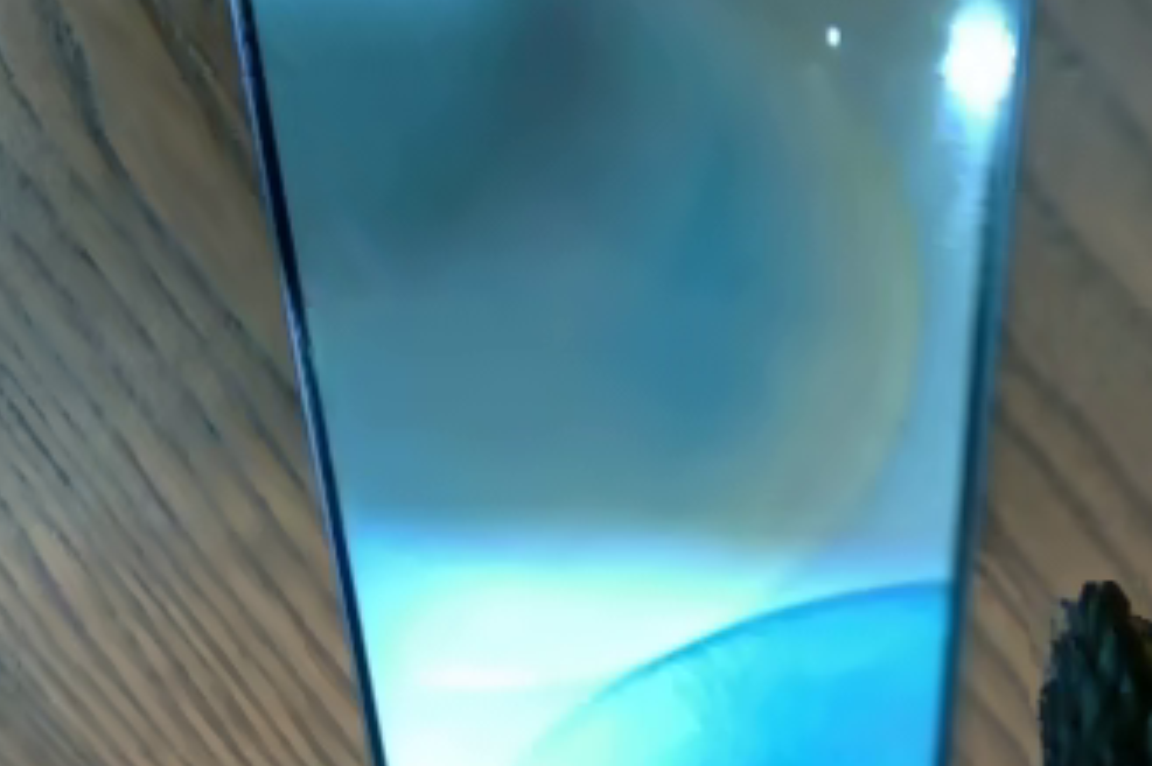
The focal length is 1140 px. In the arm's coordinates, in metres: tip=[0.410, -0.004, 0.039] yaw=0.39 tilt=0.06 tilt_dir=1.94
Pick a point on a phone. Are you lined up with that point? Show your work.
Phone: at (628, 260)
Where the gripper would land: (520, 442)
Gap right in the image ≈ 0.011 m
Gap up in the image ≈ 0.022 m
Image right, in the arm's axes = (cos(yaw), sin(yaw)) = (cos(0.39), sin(0.39)) = (0.925, 0.380)
Image up, in the arm's axes = (-sin(yaw), cos(yaw)) = (-0.380, 0.925)
Move = gap right * image right + gap up * image up = 0.011 * (0.925, 0.380) + 0.022 * (-0.380, 0.925) = (0.002, 0.025) m
New position = tip + move = (0.410, -0.004) + (0.002, 0.025) = (0.412, 0.021) m
Length of the move = sqrt(0.002^2 + 0.025^2) = 0.025 m
Lined up (within 0.02 m)? 0.025 >= 0.02, so no
